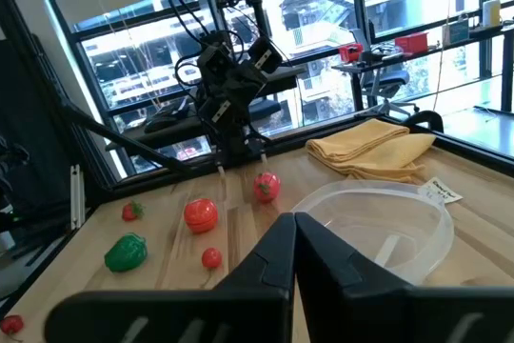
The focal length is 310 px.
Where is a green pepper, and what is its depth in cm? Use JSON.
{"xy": [127, 253], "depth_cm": 44.1}
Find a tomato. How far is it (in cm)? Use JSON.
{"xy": [266, 182], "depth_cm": 52.7}
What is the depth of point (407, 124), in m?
0.687
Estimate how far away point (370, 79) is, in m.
3.461
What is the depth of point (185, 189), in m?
0.720
